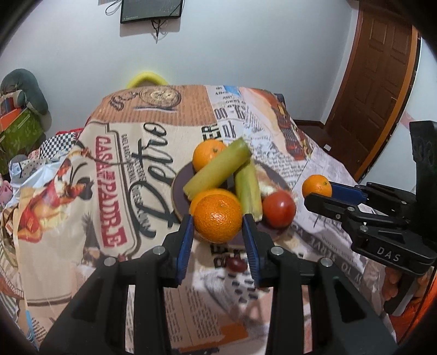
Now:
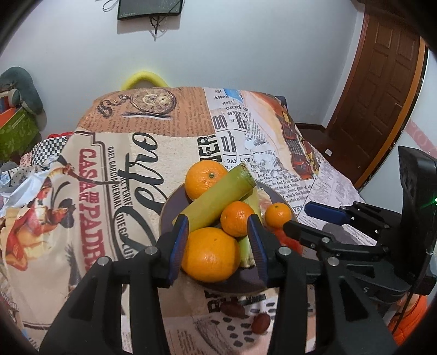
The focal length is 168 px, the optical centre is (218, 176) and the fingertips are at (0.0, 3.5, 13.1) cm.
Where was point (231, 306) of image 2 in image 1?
[235, 261]
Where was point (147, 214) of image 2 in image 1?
[159, 186]
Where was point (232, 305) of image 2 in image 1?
[236, 260]
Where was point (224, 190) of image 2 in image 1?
[226, 158]
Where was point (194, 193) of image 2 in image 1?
[200, 165]
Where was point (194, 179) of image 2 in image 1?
[200, 154]
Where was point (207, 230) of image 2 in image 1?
[213, 190]
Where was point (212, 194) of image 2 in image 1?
[216, 161]
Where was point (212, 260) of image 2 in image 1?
[218, 222]
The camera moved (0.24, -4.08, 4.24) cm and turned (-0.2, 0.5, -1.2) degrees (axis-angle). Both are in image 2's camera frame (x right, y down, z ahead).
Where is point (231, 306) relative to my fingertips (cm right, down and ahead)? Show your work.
Match in image 1: (235, 261)
Lens distortion: too large to triangulate
Estimated depth ≈ 14.3 cm
Right of the camera ≈ 1.4 cm
Down from the camera ≈ 14.2 cm
Offset = (right, down, depth) - fingertips = (1.4, 14.2, 14.3) - (0.0, 3.5, 13.1) = (1.4, 10.7, 1.2) cm
Between the fingers? no
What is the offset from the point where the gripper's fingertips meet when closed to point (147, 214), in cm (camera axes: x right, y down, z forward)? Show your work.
Match in image 1: (159, 186)
Lens distortion: too large to triangulate
Estimated depth ≈ 21.8 cm
Right of the camera ≈ -10.1 cm
Down from the camera ≈ 5.4 cm
Offset = (right, down, depth) - fingertips = (-10.1, 5.4, 21.8) - (0.0, 3.5, 13.1) = (-10.1, 1.9, 8.7) cm
Between the fingers? no
